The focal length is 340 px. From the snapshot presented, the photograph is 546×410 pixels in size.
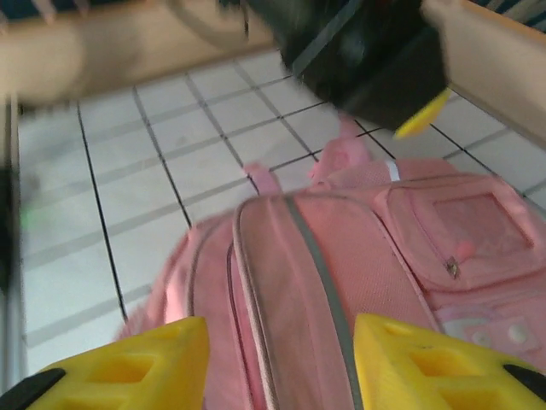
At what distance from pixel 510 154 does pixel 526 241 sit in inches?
8.72

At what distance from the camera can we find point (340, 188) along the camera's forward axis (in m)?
0.378

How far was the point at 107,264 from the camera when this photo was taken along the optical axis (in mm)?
395

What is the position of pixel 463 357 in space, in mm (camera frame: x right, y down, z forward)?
(37, 29, 65)

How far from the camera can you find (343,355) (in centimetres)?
25.3

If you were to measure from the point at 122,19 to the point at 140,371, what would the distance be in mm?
699

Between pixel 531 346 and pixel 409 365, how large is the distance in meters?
0.275

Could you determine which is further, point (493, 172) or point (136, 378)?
point (493, 172)

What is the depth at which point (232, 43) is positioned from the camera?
0.728 metres

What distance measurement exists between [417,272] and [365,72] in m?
0.200

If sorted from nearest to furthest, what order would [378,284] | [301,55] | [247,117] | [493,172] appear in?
[301,55] < [378,284] < [493,172] < [247,117]

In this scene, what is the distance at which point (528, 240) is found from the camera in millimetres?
318

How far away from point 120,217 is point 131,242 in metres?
0.047

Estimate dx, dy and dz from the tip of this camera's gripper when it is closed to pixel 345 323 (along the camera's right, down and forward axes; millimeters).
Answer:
(56, 58, 177)

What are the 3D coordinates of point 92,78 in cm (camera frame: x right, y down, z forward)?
(-35.2, -25.5, 65.3)

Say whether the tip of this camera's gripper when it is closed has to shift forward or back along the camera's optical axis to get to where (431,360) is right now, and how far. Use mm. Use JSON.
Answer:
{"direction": "back", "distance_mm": 22}

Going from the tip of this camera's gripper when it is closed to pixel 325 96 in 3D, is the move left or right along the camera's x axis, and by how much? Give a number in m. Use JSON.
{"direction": "right", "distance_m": 0.025}

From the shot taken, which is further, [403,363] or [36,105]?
[36,105]

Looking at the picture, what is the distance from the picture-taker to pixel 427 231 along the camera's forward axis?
1.073ft

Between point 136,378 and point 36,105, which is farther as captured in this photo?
point 36,105

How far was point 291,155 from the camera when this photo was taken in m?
0.499

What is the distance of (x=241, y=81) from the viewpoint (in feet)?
2.057

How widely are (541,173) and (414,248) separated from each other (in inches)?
11.36

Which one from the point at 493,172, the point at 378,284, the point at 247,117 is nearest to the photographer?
the point at 378,284

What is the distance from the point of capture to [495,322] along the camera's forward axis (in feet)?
0.881

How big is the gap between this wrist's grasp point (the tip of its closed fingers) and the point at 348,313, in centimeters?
19.8

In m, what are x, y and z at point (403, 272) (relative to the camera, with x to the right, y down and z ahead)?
(0.115, 0.057, 0.296)
